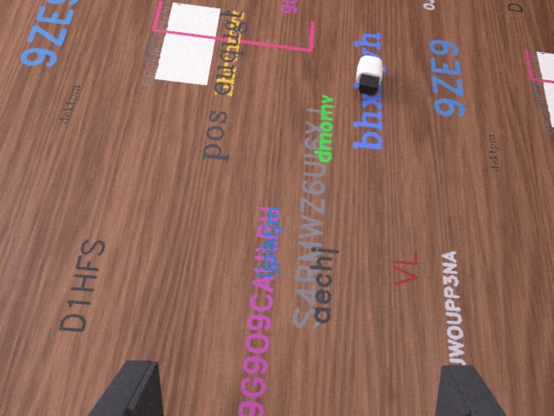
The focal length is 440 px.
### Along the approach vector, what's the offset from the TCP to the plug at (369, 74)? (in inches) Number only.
9.7

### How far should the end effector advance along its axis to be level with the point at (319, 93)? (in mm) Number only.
247

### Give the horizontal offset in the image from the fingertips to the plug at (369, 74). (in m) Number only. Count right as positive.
0.052

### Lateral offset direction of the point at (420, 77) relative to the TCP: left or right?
right

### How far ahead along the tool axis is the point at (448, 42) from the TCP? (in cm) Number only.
30.2

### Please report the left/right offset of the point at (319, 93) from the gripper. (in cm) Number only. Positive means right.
1.4

